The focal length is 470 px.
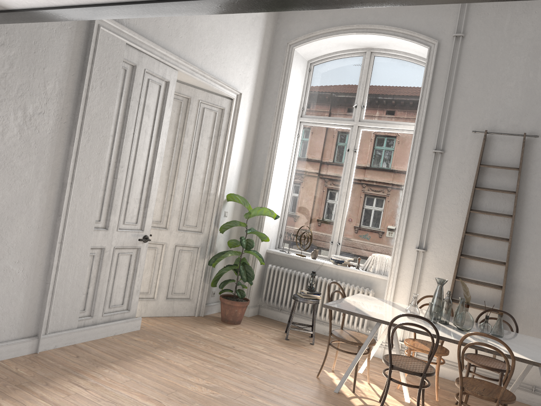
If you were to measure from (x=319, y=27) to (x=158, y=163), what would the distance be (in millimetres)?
2982

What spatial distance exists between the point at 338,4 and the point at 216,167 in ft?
13.5

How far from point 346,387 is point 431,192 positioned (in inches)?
95.7

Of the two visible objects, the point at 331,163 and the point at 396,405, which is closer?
the point at 396,405

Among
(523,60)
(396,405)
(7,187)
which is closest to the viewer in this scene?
(7,187)

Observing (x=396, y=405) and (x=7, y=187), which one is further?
(x=396, y=405)

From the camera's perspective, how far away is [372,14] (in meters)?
5.95

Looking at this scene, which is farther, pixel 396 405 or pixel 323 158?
pixel 323 158

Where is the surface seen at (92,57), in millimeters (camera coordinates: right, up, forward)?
(-1526, 1284, 4021)

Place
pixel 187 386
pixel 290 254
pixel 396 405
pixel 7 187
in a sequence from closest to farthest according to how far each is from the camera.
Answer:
pixel 7 187 → pixel 187 386 → pixel 396 405 → pixel 290 254

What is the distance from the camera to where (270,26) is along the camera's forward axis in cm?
649

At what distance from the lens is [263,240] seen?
628 centimetres

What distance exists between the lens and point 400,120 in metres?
6.19

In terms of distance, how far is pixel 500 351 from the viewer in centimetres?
340

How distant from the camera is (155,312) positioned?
18.5ft

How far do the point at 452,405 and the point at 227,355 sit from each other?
2.21 metres

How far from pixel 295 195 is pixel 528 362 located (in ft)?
12.9

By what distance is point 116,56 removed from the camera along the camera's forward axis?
4.25 m

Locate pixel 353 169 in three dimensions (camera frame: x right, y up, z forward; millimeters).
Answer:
(1141, 508, 6423)

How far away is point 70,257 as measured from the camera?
13.6 feet

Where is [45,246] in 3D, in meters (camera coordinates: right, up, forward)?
(-1.88, -0.33, 3.91)

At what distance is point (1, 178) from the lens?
350 cm

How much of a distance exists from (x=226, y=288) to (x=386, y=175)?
106 inches
